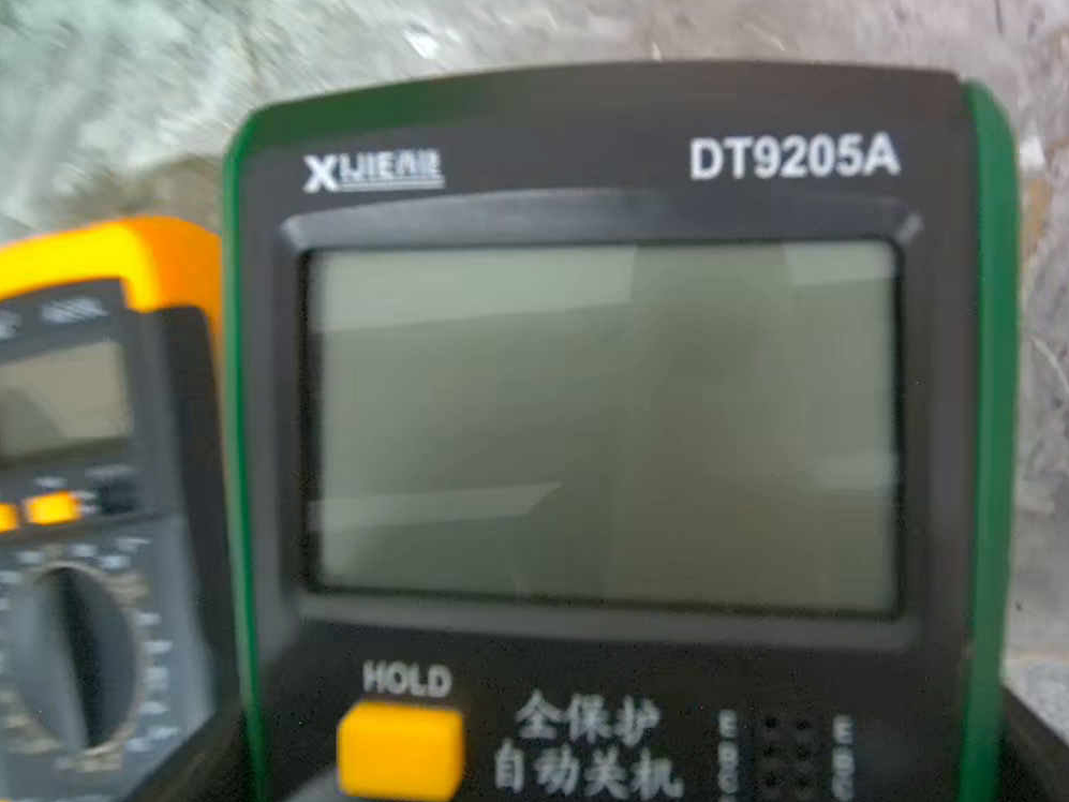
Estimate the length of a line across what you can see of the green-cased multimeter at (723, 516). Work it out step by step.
True span ≈ 8.3 cm
Edges: (234, 516), (1009, 516)
Apparent span = 1009 - 234 = 775 px
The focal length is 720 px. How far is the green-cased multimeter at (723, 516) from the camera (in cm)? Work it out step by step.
Depth = focal length · true span / apparent span = 720 · 8.3 / 775 = 7.7 cm
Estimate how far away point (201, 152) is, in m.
0.182
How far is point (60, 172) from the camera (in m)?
0.191
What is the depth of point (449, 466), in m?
0.080
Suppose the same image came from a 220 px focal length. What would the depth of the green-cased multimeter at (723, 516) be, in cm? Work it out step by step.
Depth = focal length · true span / apparent span = 220 · 8.3 / 775 = 2.4 cm
